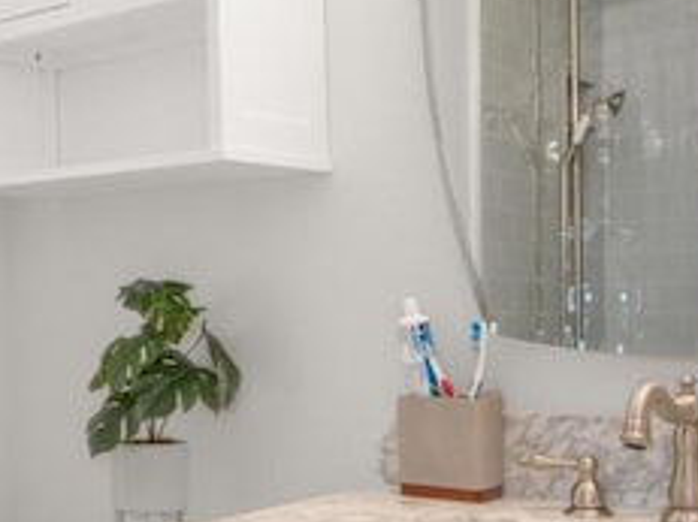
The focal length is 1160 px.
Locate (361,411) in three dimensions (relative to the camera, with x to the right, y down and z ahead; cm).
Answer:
(1, 20, 158)

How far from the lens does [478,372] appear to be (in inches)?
56.1

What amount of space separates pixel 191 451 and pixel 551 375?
0.58 metres

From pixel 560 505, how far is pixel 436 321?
0.90 ft

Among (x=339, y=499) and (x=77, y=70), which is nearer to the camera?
(x=339, y=499)

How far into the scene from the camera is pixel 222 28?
1440mm

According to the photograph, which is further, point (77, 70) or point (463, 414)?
point (77, 70)

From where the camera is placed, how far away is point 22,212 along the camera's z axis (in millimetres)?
1976

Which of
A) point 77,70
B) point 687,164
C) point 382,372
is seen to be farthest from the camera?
point 77,70

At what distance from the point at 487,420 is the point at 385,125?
1.37 ft

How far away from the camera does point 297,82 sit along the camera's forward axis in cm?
156

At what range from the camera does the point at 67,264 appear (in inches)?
75.1

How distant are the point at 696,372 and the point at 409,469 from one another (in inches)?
13.5

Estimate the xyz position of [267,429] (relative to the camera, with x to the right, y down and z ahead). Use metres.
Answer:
(-0.12, 0.24, 1.66)

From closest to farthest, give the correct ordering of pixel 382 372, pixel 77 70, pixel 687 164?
pixel 687 164
pixel 382 372
pixel 77 70

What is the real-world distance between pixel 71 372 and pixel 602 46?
39.5 inches

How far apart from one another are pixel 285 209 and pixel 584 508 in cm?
59

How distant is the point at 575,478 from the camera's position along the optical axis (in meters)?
1.40

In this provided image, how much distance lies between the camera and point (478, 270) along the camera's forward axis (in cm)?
147

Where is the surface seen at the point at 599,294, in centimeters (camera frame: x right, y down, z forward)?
(28, 4, 139)

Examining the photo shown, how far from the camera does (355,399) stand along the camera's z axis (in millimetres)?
1582

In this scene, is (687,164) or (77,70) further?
(77,70)

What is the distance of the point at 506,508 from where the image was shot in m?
1.37
